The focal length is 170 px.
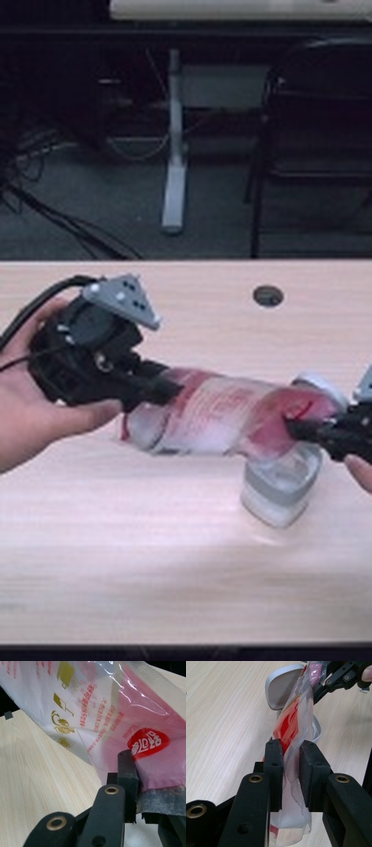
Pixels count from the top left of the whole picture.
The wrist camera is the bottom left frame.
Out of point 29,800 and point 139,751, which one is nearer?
point 139,751

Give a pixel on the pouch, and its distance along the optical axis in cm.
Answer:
(157, 757), 8.2 cm

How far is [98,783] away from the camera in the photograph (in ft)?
0.99

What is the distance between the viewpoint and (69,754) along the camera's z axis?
0.37 metres

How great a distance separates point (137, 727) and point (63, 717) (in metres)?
0.09

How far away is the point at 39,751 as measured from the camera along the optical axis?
1.321 ft

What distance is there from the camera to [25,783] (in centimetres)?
34.3

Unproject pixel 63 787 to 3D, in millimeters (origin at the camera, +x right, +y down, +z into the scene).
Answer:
(-51, 61, 314)

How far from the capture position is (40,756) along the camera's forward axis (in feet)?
1.28

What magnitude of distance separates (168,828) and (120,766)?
38 millimetres

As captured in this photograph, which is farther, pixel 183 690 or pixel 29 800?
pixel 183 690

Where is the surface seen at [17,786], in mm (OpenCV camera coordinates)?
(-140, 61, 344)

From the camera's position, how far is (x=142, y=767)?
86 mm

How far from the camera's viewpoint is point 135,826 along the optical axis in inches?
9.23

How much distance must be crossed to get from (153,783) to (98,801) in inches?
1.15

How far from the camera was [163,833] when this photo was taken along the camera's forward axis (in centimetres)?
6.8

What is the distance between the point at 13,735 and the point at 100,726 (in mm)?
398

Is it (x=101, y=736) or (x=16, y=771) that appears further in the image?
(x=16, y=771)
